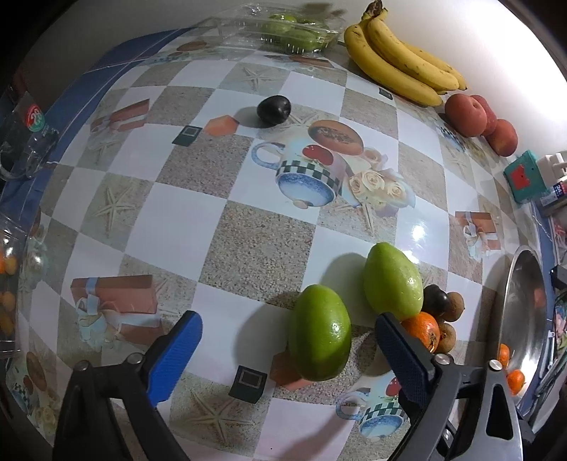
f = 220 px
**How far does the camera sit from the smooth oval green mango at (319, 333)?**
The camera is 11 centimetres from the smooth oval green mango at (319, 333).

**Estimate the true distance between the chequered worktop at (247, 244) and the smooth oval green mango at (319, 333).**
approx 8 centimetres

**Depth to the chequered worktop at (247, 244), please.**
I'd estimate 15 centimetres.

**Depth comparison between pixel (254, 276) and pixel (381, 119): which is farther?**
Looks like pixel (381, 119).

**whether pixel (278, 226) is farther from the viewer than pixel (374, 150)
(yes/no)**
No

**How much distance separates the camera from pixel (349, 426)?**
Roughly 12 centimetres from the viewpoint.

